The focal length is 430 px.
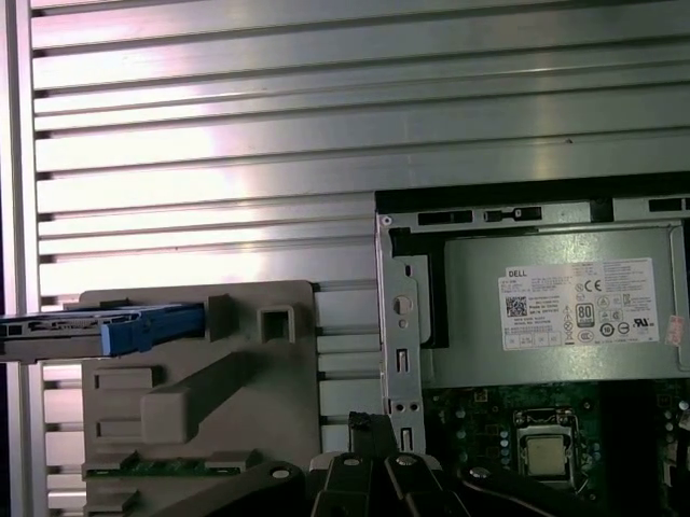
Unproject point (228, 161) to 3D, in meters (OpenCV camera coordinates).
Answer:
(-0.108, -0.095, 0.392)

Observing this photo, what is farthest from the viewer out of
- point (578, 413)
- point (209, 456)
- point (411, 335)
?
point (209, 456)

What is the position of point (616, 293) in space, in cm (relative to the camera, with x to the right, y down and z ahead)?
(13.7, 1.5, 21.3)

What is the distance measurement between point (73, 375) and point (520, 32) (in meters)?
0.52

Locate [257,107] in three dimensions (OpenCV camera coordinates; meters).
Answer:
(-0.081, -0.144, 0.391)

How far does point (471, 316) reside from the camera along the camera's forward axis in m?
0.22

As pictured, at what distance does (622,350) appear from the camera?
213mm

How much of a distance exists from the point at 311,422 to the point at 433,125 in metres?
0.28

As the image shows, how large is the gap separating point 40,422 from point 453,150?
0.46 metres

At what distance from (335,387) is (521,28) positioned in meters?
0.36

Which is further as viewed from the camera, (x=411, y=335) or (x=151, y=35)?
(x=151, y=35)

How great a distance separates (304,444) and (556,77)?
1.291 feet

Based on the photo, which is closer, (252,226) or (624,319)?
(624,319)

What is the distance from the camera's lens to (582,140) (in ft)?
1.22

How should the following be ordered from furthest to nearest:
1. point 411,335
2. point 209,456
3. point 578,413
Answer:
point 209,456
point 578,413
point 411,335

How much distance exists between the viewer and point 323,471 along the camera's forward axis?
11.1 cm

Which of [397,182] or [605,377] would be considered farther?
[397,182]

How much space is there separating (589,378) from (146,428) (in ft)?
0.79

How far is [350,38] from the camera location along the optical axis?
0.39 m

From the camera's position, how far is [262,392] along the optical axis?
1.240ft

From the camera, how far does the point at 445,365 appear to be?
21.8cm

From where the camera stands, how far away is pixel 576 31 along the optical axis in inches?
14.67

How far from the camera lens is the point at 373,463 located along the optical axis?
0.12 m
